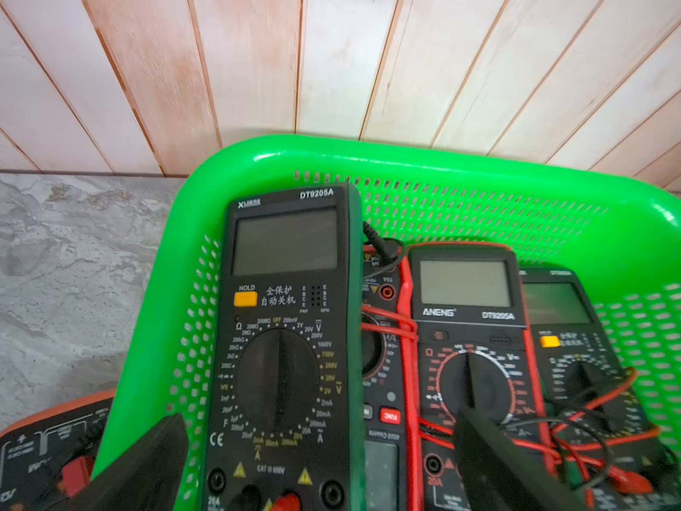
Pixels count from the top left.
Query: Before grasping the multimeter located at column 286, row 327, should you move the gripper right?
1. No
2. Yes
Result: 1.
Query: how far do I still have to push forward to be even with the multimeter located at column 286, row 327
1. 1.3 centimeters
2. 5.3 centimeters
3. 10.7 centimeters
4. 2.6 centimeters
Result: 2.
